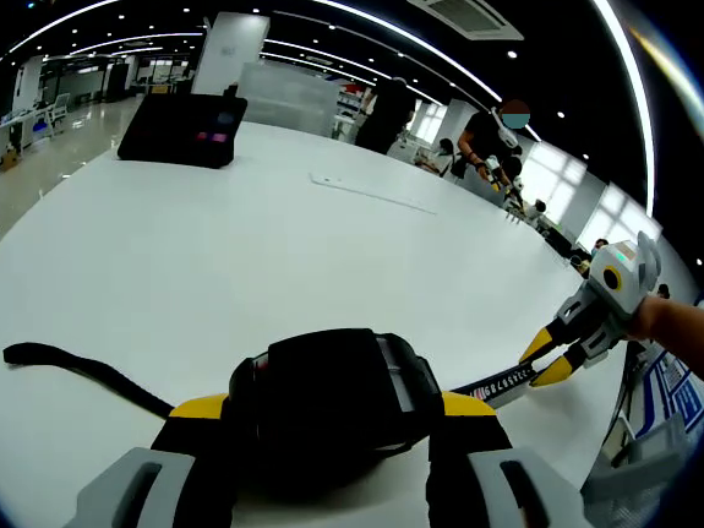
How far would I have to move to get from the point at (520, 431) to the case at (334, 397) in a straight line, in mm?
223 mm
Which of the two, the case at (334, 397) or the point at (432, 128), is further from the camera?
the point at (432, 128)
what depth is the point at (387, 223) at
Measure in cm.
42 cm
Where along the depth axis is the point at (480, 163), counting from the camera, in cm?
128 cm
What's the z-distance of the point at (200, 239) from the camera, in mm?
229 mm
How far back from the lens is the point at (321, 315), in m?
0.21 m
